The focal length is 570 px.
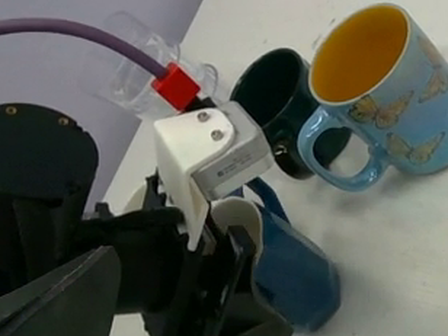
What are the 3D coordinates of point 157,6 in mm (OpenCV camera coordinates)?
(-99, -246, 893)

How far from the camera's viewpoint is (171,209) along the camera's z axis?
32.1cm

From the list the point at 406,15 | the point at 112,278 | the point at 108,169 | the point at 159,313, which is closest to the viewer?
the point at 112,278

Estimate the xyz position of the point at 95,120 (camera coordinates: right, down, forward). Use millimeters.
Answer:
(-182, -68, 848)

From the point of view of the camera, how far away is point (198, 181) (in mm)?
287

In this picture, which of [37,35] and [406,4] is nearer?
[406,4]

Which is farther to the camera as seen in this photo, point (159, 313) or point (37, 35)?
point (37, 35)

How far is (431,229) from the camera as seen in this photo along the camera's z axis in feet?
1.369

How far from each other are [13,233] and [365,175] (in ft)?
0.939

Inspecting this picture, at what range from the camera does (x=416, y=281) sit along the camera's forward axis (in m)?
0.407

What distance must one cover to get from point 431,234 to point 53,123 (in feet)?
0.940

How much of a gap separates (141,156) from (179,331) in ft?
1.601

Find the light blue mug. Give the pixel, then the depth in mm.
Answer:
[393, 99], 372 mm

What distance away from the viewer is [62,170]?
24.6cm

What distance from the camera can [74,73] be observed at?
32.55 inches

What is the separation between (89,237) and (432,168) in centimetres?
26.4

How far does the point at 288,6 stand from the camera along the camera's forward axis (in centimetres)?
70.7

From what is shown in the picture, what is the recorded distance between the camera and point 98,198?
2.807ft
